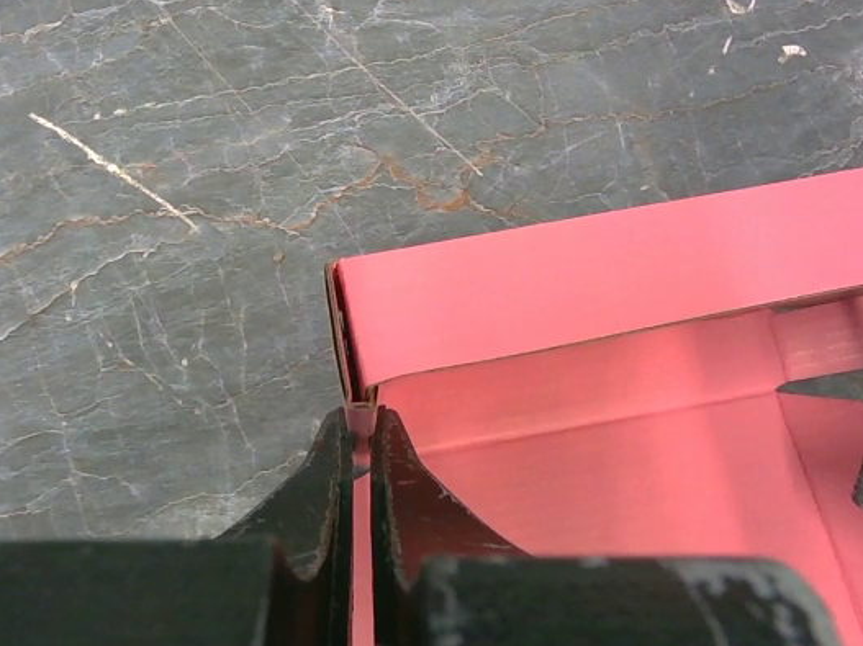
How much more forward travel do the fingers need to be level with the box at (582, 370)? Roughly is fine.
3 centimeters.
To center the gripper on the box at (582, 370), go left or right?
Right.
